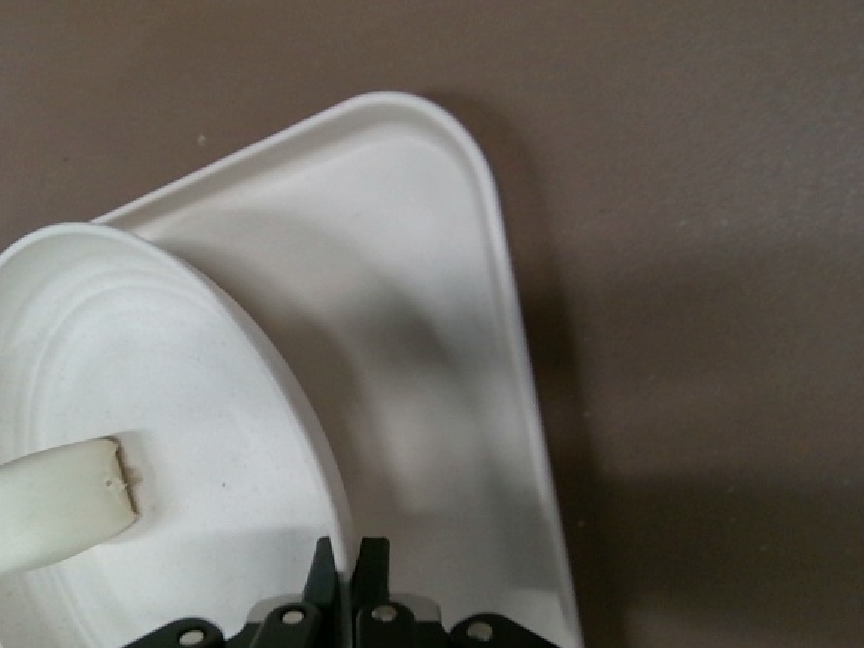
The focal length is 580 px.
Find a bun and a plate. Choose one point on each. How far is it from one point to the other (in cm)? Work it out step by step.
Bun: pixel (45, 507), depth ≈ 20.6 cm
Plate: pixel (134, 358), depth ≈ 21.4 cm
Difference in the image plane ≈ 6.1 cm
Depth difference = 21.4 - 20.6 = 0.8 cm
Distance = √(difference in the image plane² + depth difference²) = √(6.1² + 0.8²) = 6.2 cm
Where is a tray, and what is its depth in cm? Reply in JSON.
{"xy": [417, 268], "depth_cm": 16.1}
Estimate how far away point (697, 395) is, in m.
0.134
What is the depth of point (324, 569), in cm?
14.0
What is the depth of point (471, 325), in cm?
15.6
